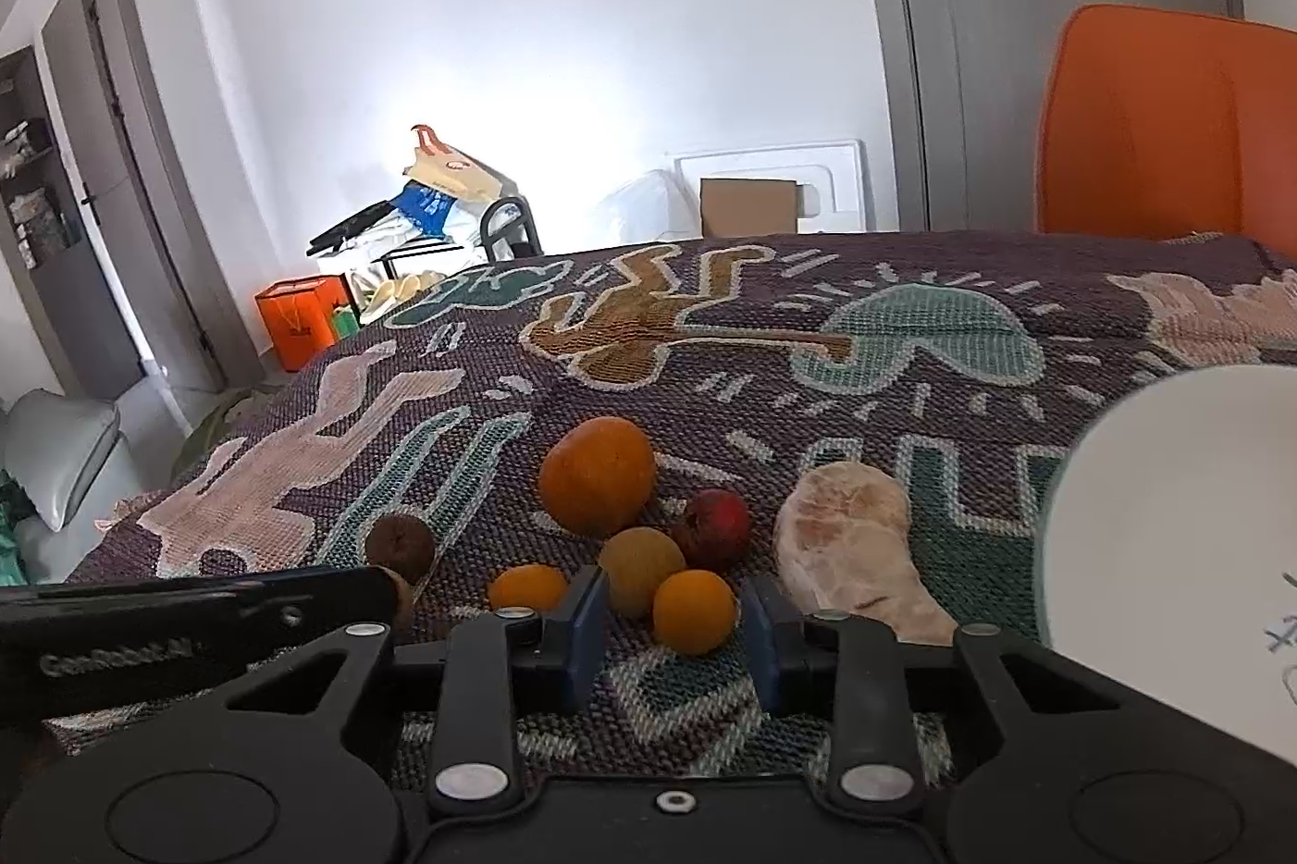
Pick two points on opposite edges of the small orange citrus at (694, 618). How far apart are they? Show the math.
True size ~ 2.5 cm
Opposite edges: (694, 569), (694, 656)
Size in pixels = 656 - 569 = 87 px
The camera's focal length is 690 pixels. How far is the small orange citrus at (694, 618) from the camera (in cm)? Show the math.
Distance = focal length * true size / size in pixels = 690 * 2.5 / 87 = 19.8 cm
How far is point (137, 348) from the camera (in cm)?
285.9
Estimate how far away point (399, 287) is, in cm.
191.7
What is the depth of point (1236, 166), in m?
0.480
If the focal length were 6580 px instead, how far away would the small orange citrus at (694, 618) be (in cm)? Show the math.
Distance = focal length * true size / size in pixels = 6580 * 2.5 / 87 = 189.1 cm
